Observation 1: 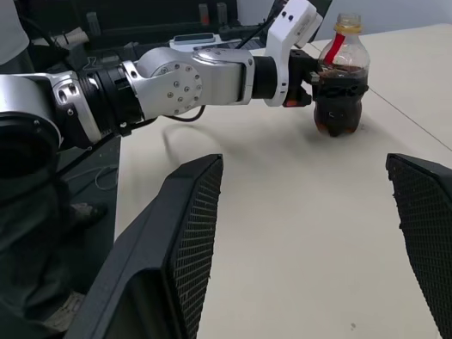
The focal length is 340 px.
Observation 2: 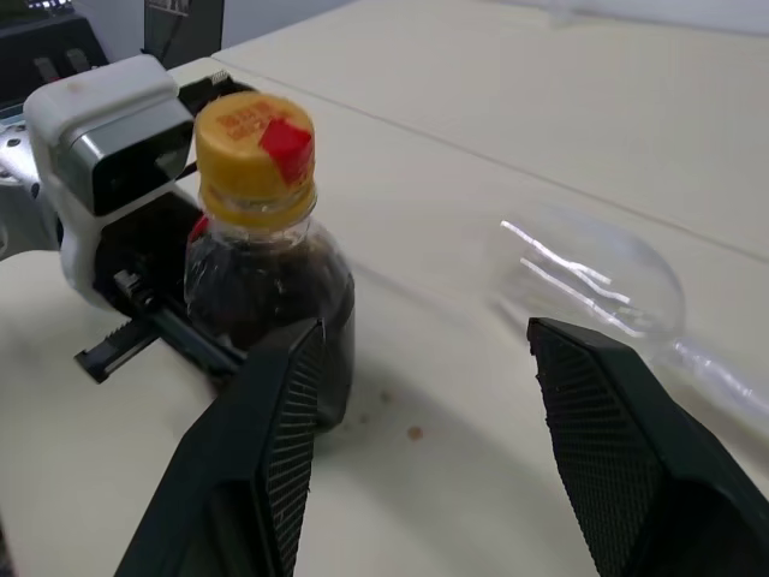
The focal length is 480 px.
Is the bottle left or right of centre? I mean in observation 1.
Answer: right
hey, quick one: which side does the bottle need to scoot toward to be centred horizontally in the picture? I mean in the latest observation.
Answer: right
